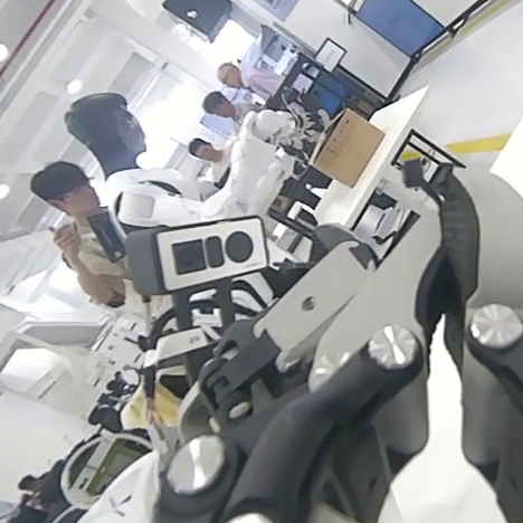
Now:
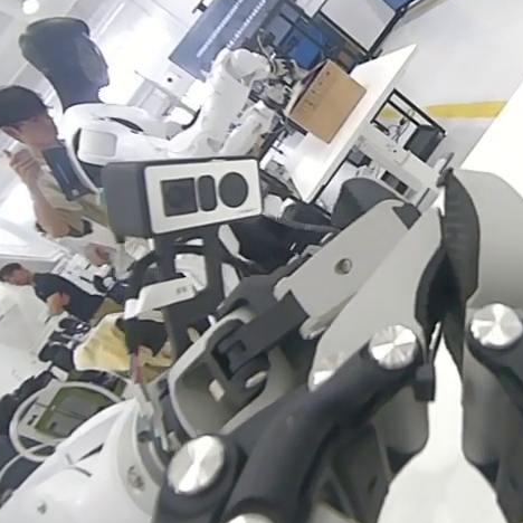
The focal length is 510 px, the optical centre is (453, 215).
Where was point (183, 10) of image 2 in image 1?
[212, 76]
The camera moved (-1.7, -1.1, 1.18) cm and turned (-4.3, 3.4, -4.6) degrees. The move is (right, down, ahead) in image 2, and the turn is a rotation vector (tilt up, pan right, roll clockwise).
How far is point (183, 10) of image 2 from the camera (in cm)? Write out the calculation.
Same point in image 1: (212, 76)
Lens distortion: too large to triangulate
Estimated depth ~ 435.5 cm
